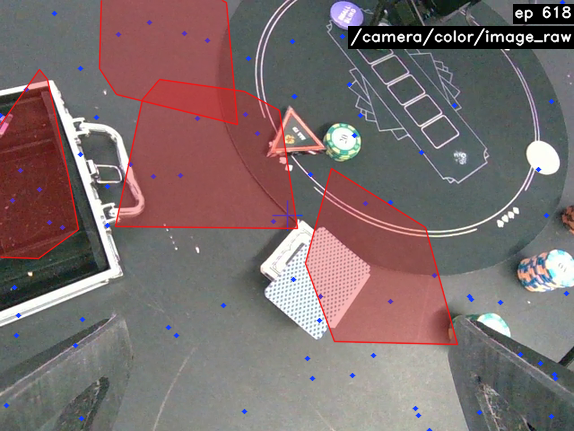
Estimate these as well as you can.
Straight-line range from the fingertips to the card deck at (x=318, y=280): twenty-three centimetres.
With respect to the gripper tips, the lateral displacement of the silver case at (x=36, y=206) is twenty-four centimetres left.
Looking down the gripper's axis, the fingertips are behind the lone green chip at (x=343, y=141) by thirty-two centimetres.
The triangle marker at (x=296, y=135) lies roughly thirty-three centimetres from the fingertips.
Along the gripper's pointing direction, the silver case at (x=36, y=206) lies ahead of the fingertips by twenty-two centimetres.
